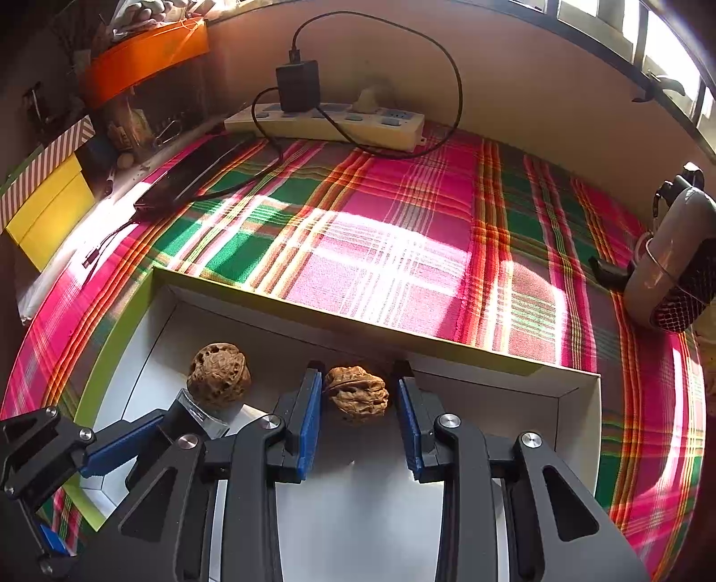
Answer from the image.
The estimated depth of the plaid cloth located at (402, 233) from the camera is 0.184 meters.
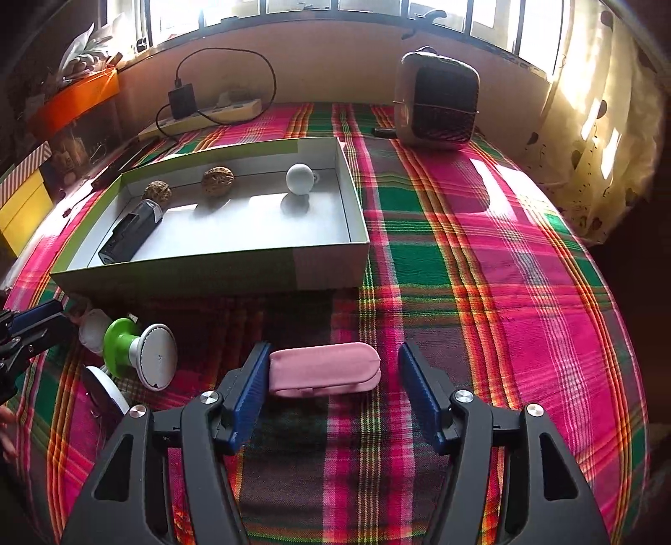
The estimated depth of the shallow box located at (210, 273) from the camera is 0.125 meters.
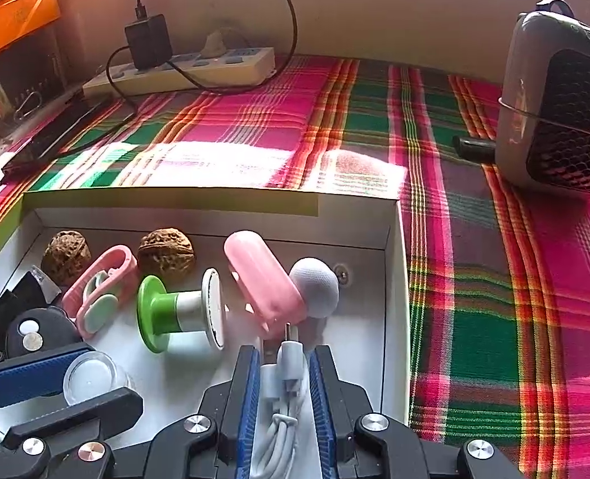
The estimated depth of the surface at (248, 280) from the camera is 0.140 meters.
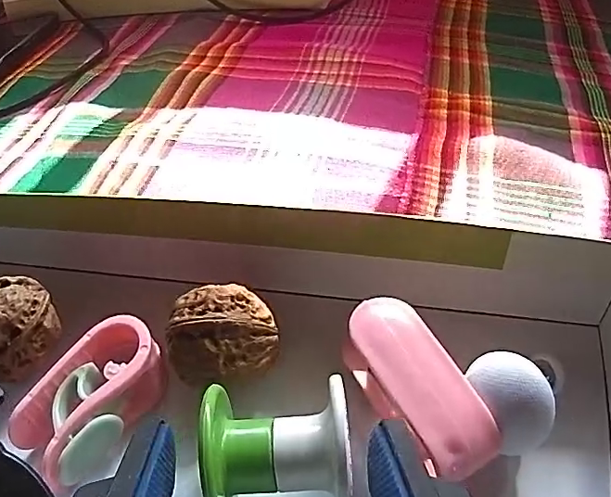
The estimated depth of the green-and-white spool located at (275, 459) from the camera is 0.112 meters.
